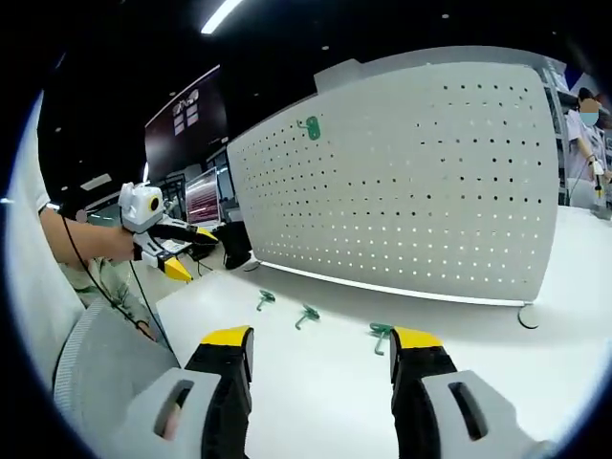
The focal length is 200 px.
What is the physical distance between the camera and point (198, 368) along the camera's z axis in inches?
2.13

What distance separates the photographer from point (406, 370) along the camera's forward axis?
6.2 cm

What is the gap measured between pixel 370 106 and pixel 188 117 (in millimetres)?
759

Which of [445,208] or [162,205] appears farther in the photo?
[162,205]

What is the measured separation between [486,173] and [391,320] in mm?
260

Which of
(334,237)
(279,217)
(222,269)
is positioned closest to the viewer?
(334,237)

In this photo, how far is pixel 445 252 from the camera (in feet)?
0.879

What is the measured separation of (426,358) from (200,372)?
0.296 ft

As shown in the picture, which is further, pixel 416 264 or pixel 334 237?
pixel 334 237

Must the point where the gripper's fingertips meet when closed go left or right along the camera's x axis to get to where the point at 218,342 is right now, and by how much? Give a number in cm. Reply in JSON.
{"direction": "left", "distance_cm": 5.8}

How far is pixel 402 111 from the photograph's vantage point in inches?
8.99

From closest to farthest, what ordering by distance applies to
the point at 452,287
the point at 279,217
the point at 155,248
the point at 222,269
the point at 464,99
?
1. the point at 464,99
2. the point at 155,248
3. the point at 452,287
4. the point at 279,217
5. the point at 222,269

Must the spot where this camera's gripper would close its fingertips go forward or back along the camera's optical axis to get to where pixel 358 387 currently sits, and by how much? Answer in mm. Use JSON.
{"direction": "forward", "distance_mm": 60}

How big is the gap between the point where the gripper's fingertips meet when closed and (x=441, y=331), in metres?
0.216

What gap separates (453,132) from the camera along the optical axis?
0.197 metres

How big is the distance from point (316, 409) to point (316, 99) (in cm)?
45.4

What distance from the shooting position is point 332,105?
28.6 cm

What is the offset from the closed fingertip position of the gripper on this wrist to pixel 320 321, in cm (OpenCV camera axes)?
(-0.7, 9.0, 19.4)

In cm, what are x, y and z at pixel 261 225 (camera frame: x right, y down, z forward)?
(-15.1, -2.8, 52.8)

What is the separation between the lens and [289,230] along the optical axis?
1.525 ft

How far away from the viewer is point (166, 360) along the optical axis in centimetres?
23.9

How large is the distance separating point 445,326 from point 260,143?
19.94 inches

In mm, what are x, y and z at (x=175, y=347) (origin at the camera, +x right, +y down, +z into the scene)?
(-279, 219, 278)

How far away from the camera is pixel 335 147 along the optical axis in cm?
31.6

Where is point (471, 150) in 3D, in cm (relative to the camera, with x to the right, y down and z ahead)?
(20.2, -11.2, 19.1)

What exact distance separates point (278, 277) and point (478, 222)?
1.469 ft

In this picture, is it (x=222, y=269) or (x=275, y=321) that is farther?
(x=222, y=269)
